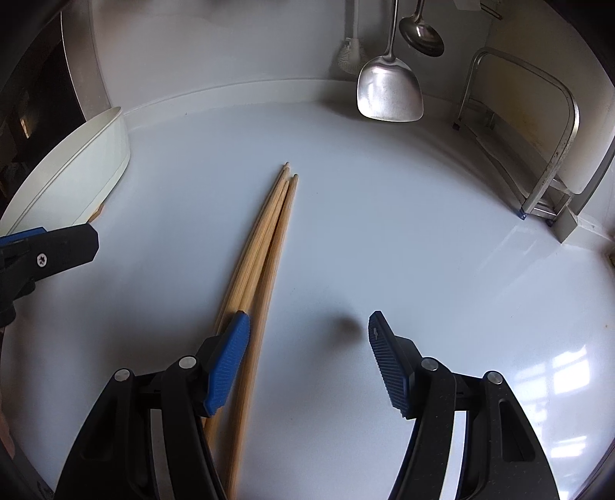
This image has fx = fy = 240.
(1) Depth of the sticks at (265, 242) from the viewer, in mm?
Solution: Approx. 154 millimetres.
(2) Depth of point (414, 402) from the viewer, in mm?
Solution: Approx. 62 millimetres.
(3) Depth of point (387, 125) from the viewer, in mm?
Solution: Approx. 270 millimetres.
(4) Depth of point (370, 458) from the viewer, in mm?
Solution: Approx. 85 millimetres.
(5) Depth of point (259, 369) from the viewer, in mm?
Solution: Approx. 113 millimetres.
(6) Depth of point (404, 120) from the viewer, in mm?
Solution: Approx. 258 millimetres.
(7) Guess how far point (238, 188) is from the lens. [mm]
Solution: Approx. 191 millimetres.
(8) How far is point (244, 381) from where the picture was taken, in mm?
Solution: Approx. 107 millimetres.
